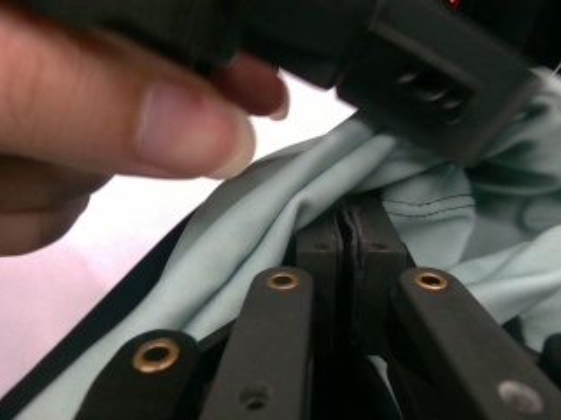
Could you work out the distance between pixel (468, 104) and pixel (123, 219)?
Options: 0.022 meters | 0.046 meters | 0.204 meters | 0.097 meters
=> 0.204 meters
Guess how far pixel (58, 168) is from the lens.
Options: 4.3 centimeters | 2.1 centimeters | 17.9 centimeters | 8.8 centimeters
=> 8.8 centimeters
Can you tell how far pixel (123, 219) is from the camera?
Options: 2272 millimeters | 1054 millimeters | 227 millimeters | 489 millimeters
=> 227 millimeters
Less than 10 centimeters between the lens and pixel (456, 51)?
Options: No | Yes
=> Yes
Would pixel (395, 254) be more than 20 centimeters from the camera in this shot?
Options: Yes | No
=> No
